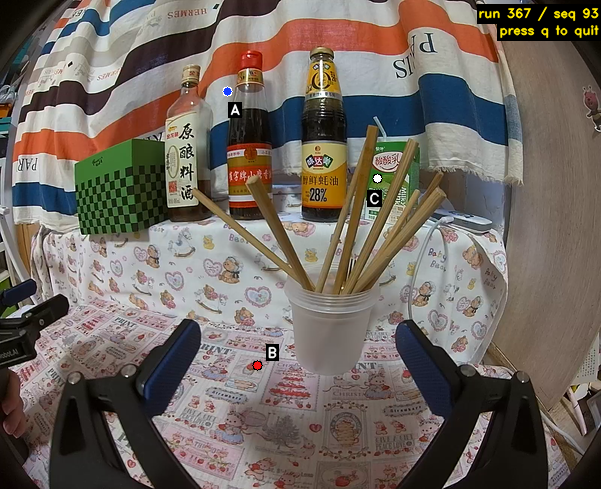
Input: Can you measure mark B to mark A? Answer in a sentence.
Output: The distance is about 375 mm.
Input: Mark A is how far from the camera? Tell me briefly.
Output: Somewhere near 269 mm.
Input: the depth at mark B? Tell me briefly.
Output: Around 237 mm.
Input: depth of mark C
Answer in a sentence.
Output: That's 275 mm.
